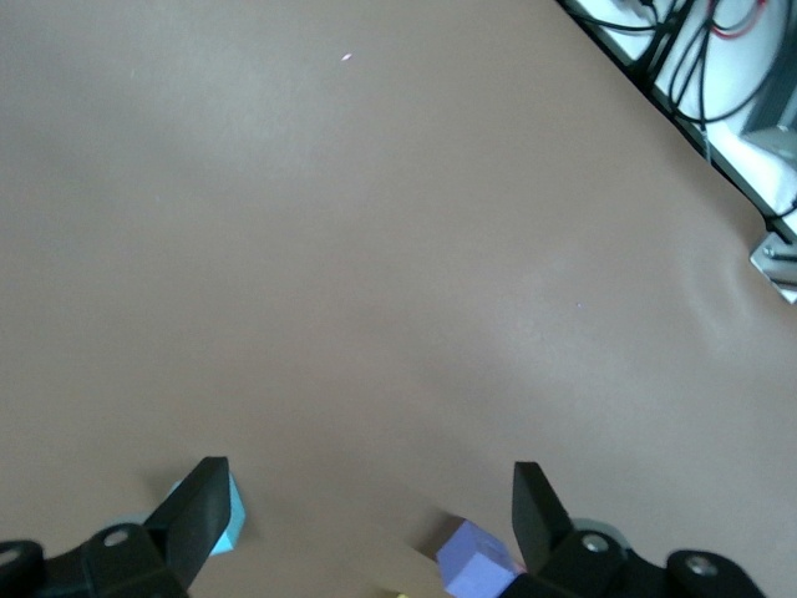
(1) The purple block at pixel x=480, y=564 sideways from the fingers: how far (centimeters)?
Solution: Right 9.5 cm.
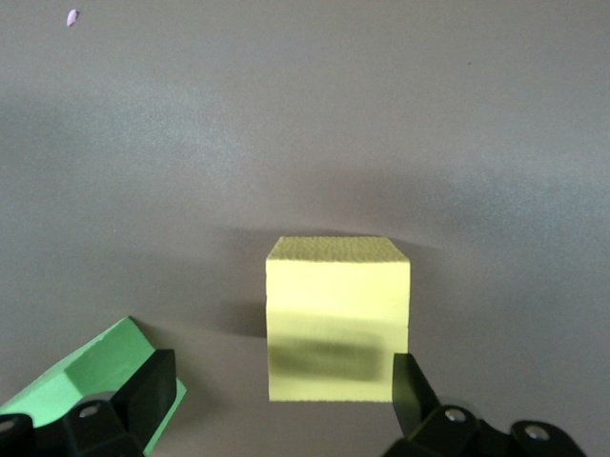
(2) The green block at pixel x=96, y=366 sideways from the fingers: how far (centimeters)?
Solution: Left 9.6 cm.
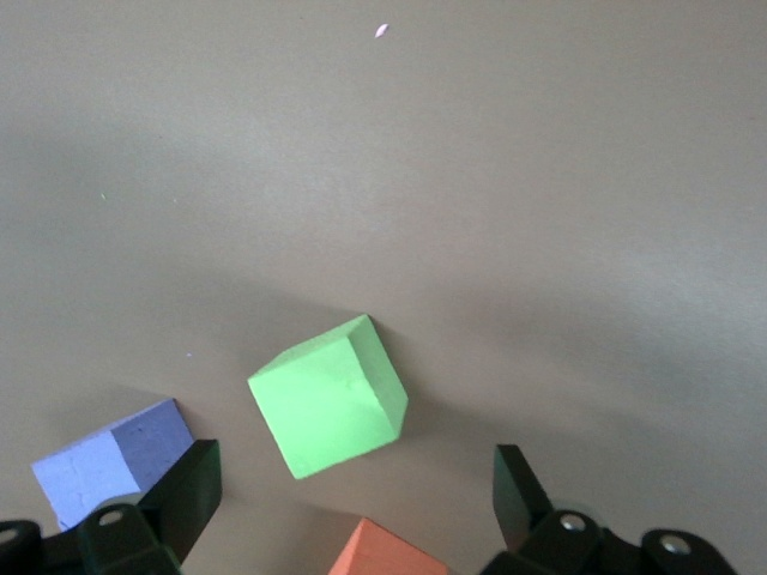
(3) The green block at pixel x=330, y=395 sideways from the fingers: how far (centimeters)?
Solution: Left 1.9 cm.
